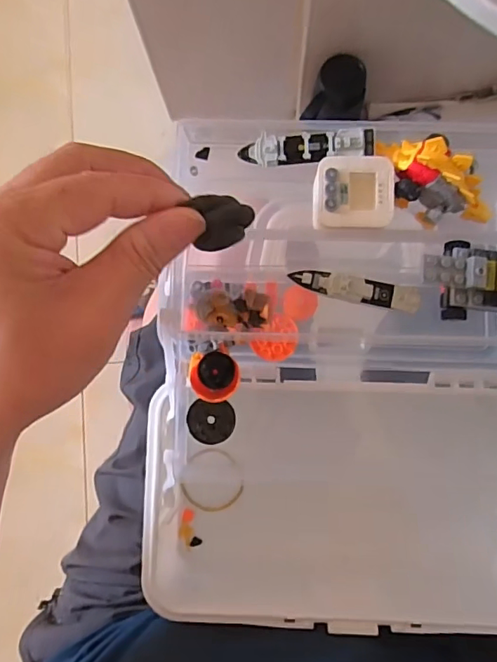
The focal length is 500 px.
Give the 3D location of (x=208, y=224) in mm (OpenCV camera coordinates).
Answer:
(-18, -49, 234)

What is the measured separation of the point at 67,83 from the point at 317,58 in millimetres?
534

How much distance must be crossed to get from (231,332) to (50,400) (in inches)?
5.19

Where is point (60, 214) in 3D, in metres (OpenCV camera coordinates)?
(-0.074, -0.046, 0.199)

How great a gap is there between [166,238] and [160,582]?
24.0 cm

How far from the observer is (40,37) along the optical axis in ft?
3.155

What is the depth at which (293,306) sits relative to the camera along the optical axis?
32.8cm

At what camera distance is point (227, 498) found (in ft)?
1.292

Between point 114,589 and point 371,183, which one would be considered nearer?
point 371,183

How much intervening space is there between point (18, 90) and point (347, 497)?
965mm

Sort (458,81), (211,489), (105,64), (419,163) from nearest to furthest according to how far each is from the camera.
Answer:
(419,163) < (211,489) < (458,81) < (105,64)

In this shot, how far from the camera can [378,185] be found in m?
0.277

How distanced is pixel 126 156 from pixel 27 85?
91.2cm

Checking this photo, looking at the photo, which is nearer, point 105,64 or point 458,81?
point 458,81

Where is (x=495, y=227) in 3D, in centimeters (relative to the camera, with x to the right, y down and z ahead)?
(19.4, -8.1, 39.5)

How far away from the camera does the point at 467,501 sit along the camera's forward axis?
1.334ft

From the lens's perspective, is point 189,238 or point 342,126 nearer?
point 189,238

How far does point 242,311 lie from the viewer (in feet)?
0.915

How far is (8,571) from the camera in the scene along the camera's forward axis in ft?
2.664

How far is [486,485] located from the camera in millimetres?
393

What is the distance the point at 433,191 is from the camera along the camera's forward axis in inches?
10.79

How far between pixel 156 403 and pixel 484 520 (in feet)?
0.891

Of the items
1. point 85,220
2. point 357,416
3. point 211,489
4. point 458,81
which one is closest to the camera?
point 85,220
